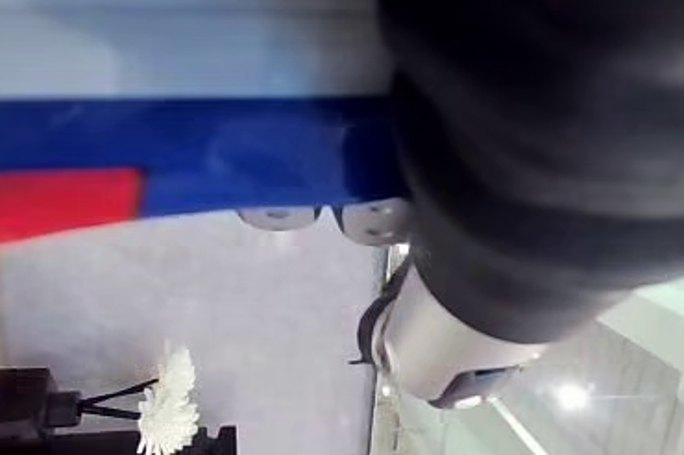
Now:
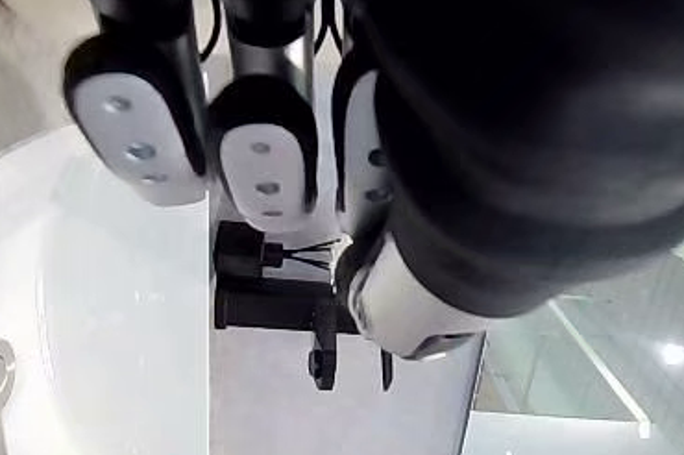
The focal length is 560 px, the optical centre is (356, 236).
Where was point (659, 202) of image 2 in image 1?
on the gripper
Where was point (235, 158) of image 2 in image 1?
moved
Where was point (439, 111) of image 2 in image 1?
on the gripper
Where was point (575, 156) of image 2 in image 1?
on the gripper
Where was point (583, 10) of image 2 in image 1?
on the gripper
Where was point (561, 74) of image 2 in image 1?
on the gripper
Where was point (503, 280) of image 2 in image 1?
on the gripper
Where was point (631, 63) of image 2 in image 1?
on the gripper
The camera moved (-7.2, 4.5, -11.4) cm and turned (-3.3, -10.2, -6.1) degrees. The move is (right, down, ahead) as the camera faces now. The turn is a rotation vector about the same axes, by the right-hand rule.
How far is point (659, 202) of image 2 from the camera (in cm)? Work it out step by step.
Match in image 1: it moves with the camera, so can't triangulate
Depth ≈ 6.8 cm
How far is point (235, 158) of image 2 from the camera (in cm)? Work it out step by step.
Match in image 1: it moved, so can't triangulate
Depth ≈ 10.3 cm
